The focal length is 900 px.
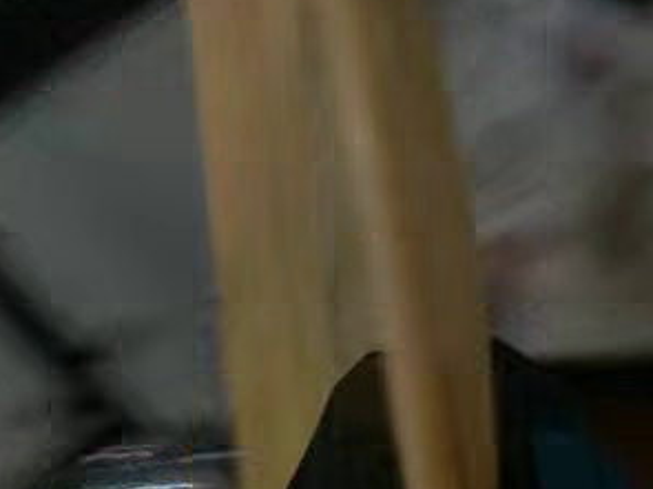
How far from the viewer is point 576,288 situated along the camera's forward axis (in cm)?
34.4

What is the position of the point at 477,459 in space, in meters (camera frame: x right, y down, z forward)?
(0.013, 0.018, 0.075)

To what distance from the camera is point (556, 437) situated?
7.7 cm

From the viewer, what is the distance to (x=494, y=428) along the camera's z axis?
79 mm

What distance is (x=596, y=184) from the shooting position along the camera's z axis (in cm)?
30.7

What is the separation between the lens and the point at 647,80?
12.60 inches

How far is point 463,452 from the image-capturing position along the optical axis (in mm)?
71

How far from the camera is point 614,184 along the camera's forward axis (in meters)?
0.305

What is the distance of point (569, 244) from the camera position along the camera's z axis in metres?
0.335

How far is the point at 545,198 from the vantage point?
32.9cm
